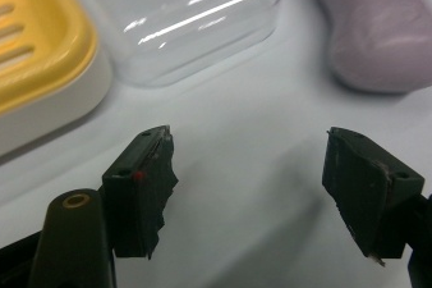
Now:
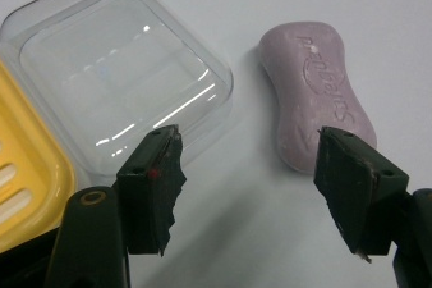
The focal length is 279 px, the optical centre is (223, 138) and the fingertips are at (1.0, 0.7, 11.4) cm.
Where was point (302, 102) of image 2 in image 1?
out of view
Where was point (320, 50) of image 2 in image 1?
out of view
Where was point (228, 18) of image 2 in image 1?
out of view
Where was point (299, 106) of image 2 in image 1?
[361, 5]
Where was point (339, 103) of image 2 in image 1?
[409, 3]
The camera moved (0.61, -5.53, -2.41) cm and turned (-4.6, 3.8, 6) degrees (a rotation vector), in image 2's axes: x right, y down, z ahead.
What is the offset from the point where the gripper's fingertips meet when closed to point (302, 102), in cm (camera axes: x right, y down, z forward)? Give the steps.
In image 1: out of view, so can't triangulate
Depth by eye ≈ 14.0 cm
Right of the camera = (x − centre x) × depth ÷ focal length = (302 − 223) × 14.0 ÷ 279 = 4.0 cm
Down from the camera = (y − centre y) × depth ÷ focal length = (102 − 138) × 14.0 ÷ 279 = -1.8 cm
Offset = (right, down, depth) − fingertips = (4.0, -1.8, 14.0) − (1.0, 0.7, 11.4) = (3.0, -2.5, 2.6) cm
Between the fingers? no
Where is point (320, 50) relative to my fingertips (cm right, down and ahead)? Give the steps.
In image 1: out of view, so can't triangulate
Depth by eye ≈ 15.1 cm
Right of the camera = (x − centre x) × depth ÷ focal length = (320 − 223) × 15.1 ÷ 279 = 5.2 cm
Down from the camera = (y − centre y) × depth ÷ focal length = (50 − 138) × 15.1 ÷ 279 = -4.8 cm
Offset = (right, down, depth) − fingertips = (5.2, -4.8, 15.1) − (1.0, 0.7, 11.4) = (4.2, -5.5, 3.7) cm
Between the fingers? no
